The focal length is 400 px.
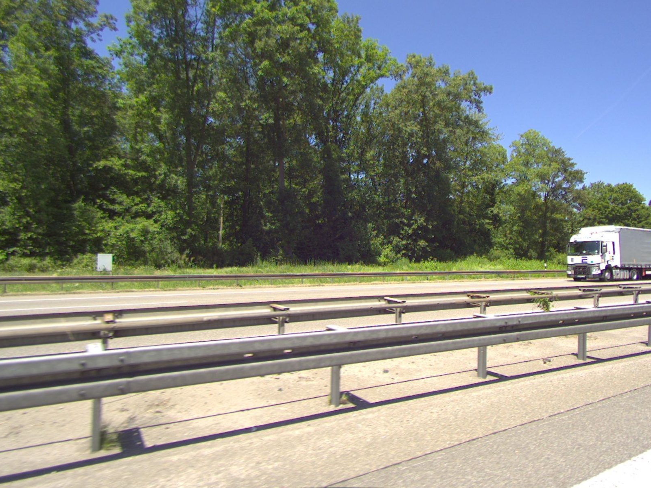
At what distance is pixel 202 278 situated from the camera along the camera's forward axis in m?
24.7

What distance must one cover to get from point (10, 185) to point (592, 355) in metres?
35.5

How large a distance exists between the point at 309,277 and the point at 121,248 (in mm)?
16934

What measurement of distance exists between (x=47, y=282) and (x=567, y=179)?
192ft

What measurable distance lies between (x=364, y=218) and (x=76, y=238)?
28083 mm

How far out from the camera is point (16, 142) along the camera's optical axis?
30.0m

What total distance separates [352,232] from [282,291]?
25.6 m

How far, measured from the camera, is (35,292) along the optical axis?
57.5 feet

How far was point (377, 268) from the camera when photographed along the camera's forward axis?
31485 mm

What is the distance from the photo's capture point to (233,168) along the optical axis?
4079cm

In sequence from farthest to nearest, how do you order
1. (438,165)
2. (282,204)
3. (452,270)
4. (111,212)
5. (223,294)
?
(438,165) > (111,212) > (282,204) > (452,270) > (223,294)

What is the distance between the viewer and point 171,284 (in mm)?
23290

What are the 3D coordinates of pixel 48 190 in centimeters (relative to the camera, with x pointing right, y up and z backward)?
(-2149, 401, -3229)

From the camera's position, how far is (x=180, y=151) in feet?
120

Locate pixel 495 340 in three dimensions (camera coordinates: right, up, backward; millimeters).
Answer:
(1893, -1032, -4364)

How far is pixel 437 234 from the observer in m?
50.5

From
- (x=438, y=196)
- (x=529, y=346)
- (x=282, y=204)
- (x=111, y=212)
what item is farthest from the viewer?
(x=438, y=196)

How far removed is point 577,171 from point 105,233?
58063 millimetres

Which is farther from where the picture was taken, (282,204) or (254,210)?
(254,210)

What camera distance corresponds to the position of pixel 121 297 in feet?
48.6

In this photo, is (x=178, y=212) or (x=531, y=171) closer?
(x=178, y=212)

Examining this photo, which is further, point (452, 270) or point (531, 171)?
point (531, 171)

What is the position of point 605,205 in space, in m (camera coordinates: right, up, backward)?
(50.95, 6.64, -70.56)
